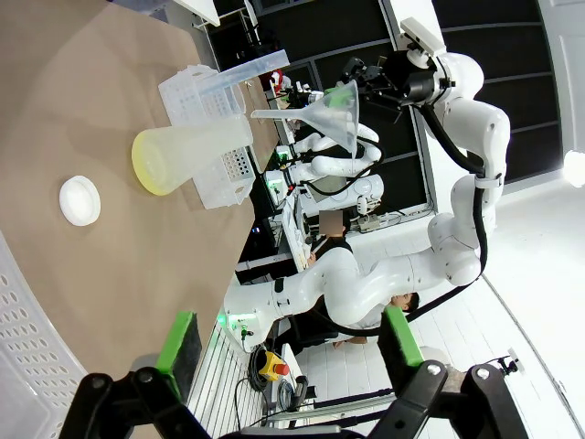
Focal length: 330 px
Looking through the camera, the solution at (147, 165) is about 17in away.
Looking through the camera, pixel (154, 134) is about 17in away.
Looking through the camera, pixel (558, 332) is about 79in away.
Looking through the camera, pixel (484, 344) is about 93in away.
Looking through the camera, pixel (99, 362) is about 11in away.
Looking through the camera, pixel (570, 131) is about 143in away.
